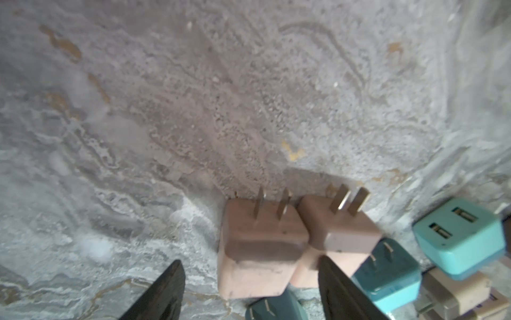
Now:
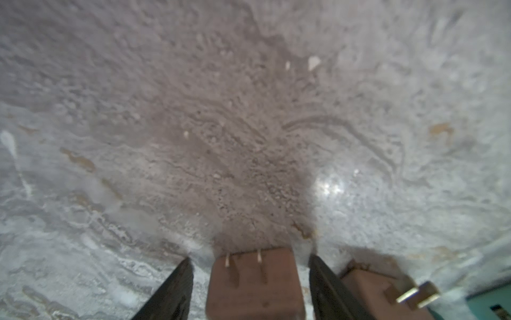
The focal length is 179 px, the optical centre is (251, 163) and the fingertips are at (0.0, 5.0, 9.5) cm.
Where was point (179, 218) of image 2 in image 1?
[172, 131]
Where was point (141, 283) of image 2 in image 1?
[119, 225]
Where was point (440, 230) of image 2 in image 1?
[394, 151]
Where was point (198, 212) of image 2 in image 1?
[193, 125]
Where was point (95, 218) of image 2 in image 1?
[73, 128]
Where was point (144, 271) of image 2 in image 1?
[125, 206]
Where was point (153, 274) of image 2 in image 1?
[135, 210]
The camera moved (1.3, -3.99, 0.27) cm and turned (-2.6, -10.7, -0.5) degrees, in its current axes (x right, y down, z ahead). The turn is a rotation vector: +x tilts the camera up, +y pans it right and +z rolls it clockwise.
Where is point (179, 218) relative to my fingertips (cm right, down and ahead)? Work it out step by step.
Same point in image 1: (172, 131)
Lens distortion: small
Corrected for the turn = (172, 131) rotated by (2.6, 10.7, 0.5) degrees = (209, 124)
Shift in y = 124 - 218 = -94 px
Pixels from centre = 124 - 163 = -39 px
Depth = (focal length · move down - pixels from centre · move ahead) / shift = (179 · (-3.99) - (-39) · 0.27) / (-94) = (-714.21 - (-10.53)) / (-94) = -703.68 / (-94) = 7.5 cm
Right of the camera = (x - centre x) · depth / focal length = (179 - 251) · 7.5 / 179 = -3.0 cm
Down from the camera = (y - centre y) · depth / focal length = (218 - 163) · 7.5 / 179 = 2.3 cm
From the fingertips = (right, down, depth) - fingertips = (-3.0, 2.3, 7.5) - (0.0, 5.0, 9.5) = (-3.0, -2.7, -2.0) cm
Between the fingers? no
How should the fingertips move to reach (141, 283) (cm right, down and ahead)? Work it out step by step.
Same point in image 1: (119, 225)
Lens distortion: small
Corrected for the turn = (119, 225) rotated by (2.6, 10.7, 0.5) degrees = (166, 209)
Shift in y = 209 - 283 = -74 px
Pixels from centre = 209 - 163 = 46 px
Depth = (focal length · move down - pixels from centre · move ahead) / shift = (179 · (-3.99) - 46 · 0.27) / (-74) = (-714.21 - 12.42) / (-74) = -726.63 / (-74) = 9.8 cm
Right of the camera ≈ -6.0 cm
Down from the camera ≈ 6.2 cm
From the fingertips = (right, down, depth) - fingertips = (-6.0, 6.2, 9.8) - (0.0, 5.0, 9.5) = (-6.0, 1.2, 0.3) cm
Between the fingers? no
